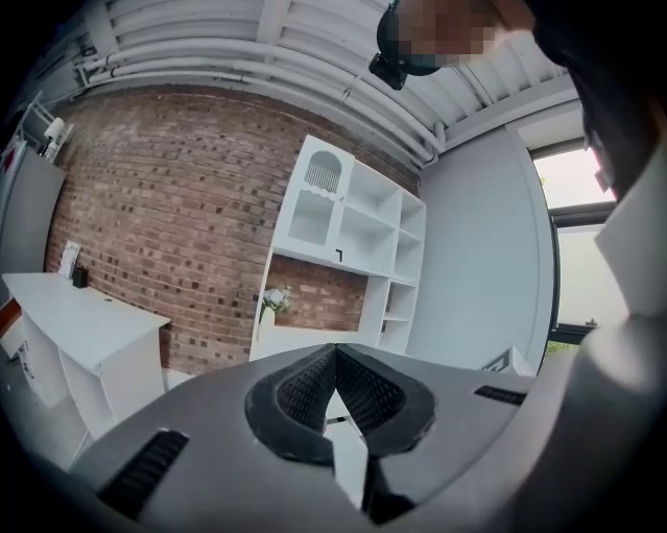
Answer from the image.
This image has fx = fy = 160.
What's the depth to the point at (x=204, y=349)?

About 28.9 inches

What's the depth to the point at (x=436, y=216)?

About 52.7 inches

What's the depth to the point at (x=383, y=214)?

About 42.9 inches

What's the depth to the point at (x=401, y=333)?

About 41.3 inches

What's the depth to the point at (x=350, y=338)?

About 41.5 inches

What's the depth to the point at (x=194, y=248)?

About 29.0 inches

